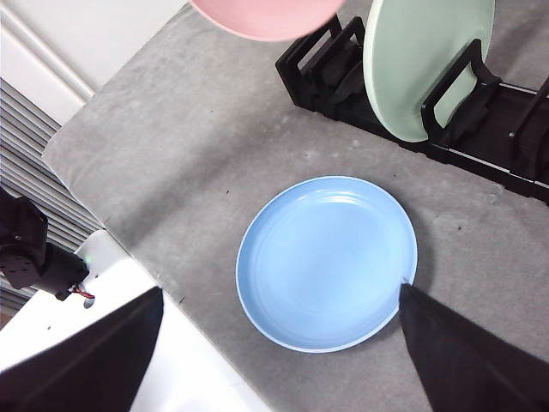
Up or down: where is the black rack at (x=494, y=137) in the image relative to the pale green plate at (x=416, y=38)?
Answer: Down
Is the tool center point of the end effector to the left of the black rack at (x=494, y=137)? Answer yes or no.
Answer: Yes
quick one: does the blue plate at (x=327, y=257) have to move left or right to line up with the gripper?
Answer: Left
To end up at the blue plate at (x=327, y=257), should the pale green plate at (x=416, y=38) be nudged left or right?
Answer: Left
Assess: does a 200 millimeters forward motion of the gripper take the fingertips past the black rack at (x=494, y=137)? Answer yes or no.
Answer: No
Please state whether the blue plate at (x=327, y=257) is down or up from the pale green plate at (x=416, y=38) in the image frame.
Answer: Down
